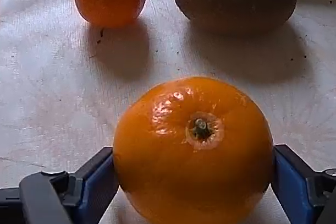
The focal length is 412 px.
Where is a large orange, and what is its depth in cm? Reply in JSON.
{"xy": [193, 154], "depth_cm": 12.2}
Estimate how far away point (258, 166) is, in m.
0.127
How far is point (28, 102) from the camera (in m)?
0.188
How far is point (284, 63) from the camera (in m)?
0.218
